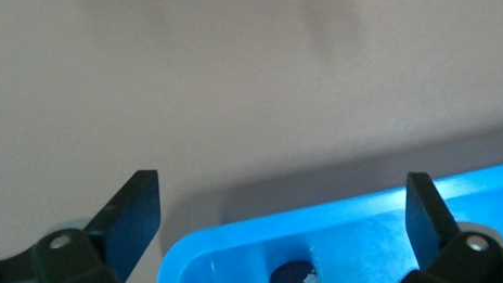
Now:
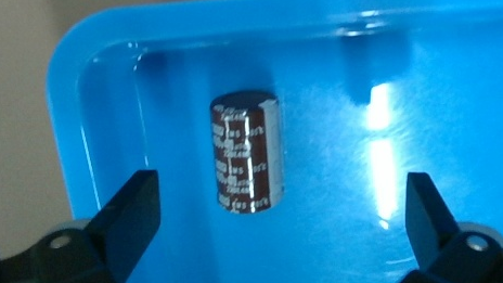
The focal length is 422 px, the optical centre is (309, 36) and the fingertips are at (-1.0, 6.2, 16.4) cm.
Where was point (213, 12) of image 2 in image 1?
[265, 228]
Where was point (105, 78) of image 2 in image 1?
[195, 277]
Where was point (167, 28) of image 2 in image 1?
[236, 242]
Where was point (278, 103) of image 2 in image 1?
[316, 273]
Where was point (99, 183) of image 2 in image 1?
out of view
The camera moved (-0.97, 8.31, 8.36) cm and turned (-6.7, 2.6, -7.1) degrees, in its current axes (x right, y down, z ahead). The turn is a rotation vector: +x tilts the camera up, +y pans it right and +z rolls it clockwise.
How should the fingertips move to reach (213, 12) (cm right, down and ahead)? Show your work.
Same point in image 1: (265, 228)
Lens distortion: small
Without the rotation = (265, 228) rotated by (6.7, -2.6, 7.1) degrees = (228, 165)
Parallax in y = 165 - 12 = 153 px
Pixels from centre = 165 - 36 = 129 px
Depth = (focal length × move down - pixels from centre × move ahead) / parallax = (422 × 8.31 - 129 × 8.36) / 153 = (3506.82 - 1078.44) / 153 = 2428.38 / 153 = 15.9 cm
Right of the camera = (x - centre x) × depth / focal length = (213 - 309) × 15.9 / 422 = -3.6 cm
Down from the camera = (y - centre y) × depth / focal length = (12 - 36) × 15.9 / 422 = -0.9 cm
From the fingertips = (right, down, depth) - fingertips = (-3.6, -0.9, 15.9) - (-1.0, 6.2, 16.4) = (-2.6, -7.1, -0.5) cm
Between the fingers? no
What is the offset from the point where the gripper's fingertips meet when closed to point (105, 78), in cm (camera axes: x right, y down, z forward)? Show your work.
Same point in image 1: (195, 277)
Lens distortion: small
Without the rotation = (195, 277) rotated by (6.7, -2.6, 7.1) degrees = (156, 202)
Parallax in y = 202 - 78 = 124 px
Pixels from centre = 202 - 36 = 166 px
Depth = (focal length × move down - pixels from centre × move ahead) / parallax = (422 × 8.31 - 166 × 8.36) / 124 = (3506.82 - 1387.76) / 124 = 2119.06 / 124 = 17.1 cm
Right of the camera = (x - centre x) × depth / focal length = (105 - 309) × 17.1 / 422 = -8.3 cm
Down from the camera = (y - centre y) × depth / focal length = (78 - 36) × 17.1 / 422 = 1.7 cm
From the fingertips = (right, down, depth) - fingertips = (-8.3, 1.7, 17.1) - (-1.0, 6.2, 16.4) = (-7.3, -4.5, 0.7) cm
Between the fingers? no
